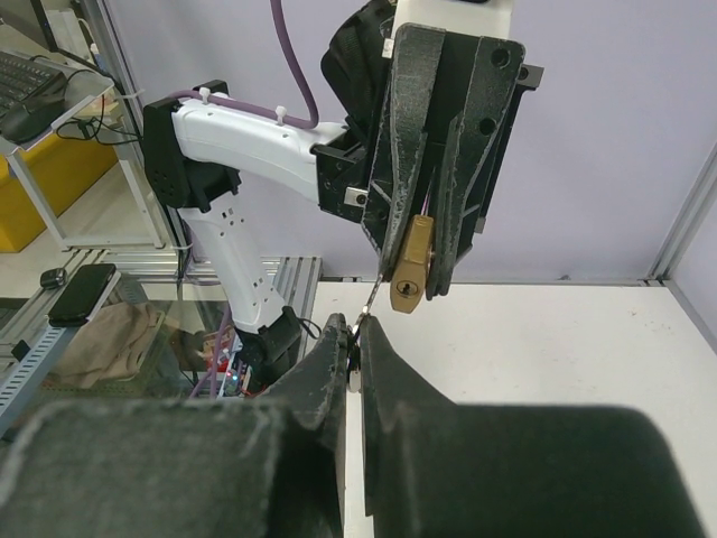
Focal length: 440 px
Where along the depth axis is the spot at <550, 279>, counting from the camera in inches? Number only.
37.8

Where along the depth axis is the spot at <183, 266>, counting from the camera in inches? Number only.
36.5

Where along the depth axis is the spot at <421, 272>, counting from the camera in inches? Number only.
6.2

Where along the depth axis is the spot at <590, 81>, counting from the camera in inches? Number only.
27.2

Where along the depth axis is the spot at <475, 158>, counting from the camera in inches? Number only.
7.4

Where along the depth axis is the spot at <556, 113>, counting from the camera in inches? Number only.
28.7

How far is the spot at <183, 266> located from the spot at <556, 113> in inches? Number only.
30.6

